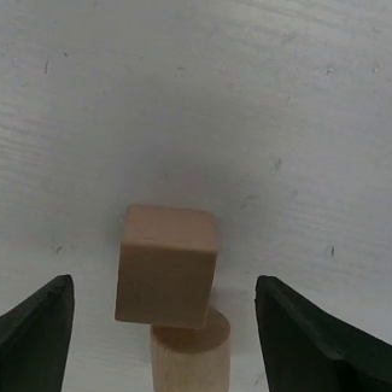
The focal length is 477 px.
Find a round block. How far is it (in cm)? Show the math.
Position in the image: (191, 369)
Edges: (152, 360), (231, 360)
Apparent size = 231 - 152 = 79 px
True size ≈ 2.8 cm
Distance from the camera = focal length · true size / apparent size = 477 · 2.8 / 79 = 16.9 cm
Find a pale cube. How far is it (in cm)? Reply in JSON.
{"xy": [165, 264], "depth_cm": 14.3}
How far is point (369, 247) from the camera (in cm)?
17.5
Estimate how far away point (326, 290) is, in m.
0.183
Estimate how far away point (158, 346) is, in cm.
16.8
